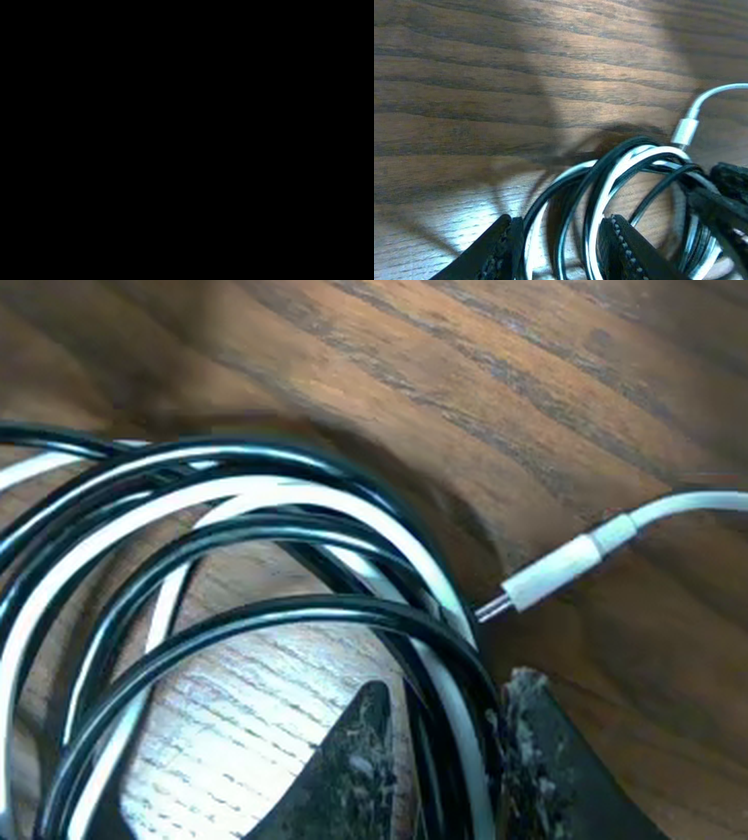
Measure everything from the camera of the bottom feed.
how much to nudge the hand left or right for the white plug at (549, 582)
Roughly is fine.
right 0.02 meters

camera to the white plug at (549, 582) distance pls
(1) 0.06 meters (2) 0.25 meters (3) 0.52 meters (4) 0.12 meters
4

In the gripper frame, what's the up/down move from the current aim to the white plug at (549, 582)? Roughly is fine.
up 0.01 meters

